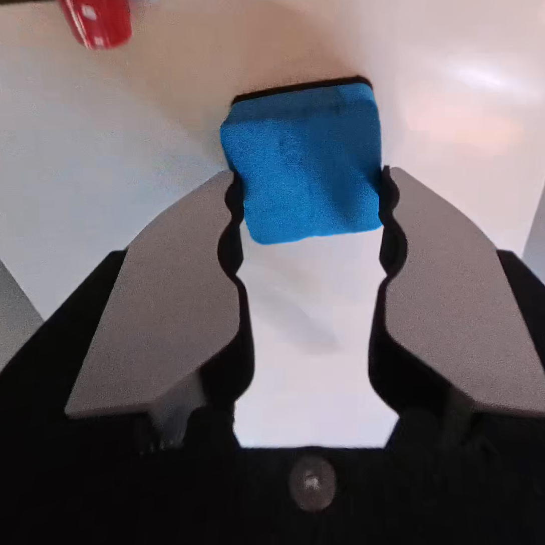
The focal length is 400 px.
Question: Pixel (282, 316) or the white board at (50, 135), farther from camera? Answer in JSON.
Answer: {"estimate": "pixel (282, 316)"}

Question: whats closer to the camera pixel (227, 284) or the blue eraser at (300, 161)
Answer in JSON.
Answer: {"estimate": "pixel (227, 284)"}

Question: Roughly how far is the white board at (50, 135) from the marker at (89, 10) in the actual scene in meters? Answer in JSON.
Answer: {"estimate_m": 0.061}

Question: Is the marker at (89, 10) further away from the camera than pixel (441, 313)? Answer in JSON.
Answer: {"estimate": true}

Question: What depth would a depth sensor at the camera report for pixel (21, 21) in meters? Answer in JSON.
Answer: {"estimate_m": 0.119}

